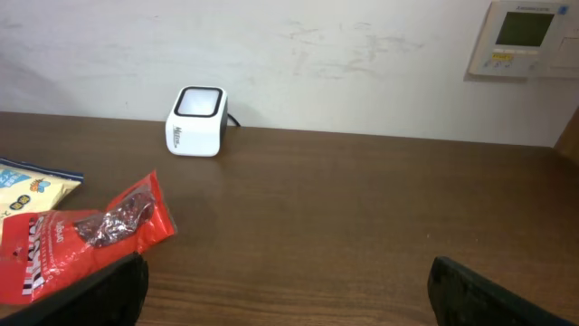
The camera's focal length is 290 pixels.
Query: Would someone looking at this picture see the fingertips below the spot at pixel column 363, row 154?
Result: Yep.
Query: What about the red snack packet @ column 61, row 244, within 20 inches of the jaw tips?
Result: Yep
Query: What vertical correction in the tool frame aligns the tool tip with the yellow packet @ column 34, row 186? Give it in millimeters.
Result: For the arm to point straight at the yellow packet @ column 34, row 186, its up/down shift in the end effector's frame is 94 millimeters down.
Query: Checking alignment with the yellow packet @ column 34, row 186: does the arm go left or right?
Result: Should be left.
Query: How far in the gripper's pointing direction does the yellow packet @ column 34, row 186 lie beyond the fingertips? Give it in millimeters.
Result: It's 221 millimeters.
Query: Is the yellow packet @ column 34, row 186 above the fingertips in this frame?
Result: Yep.
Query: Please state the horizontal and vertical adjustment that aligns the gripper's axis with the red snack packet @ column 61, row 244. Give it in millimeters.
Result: Move the gripper 211 millimeters left and 111 millimeters down.
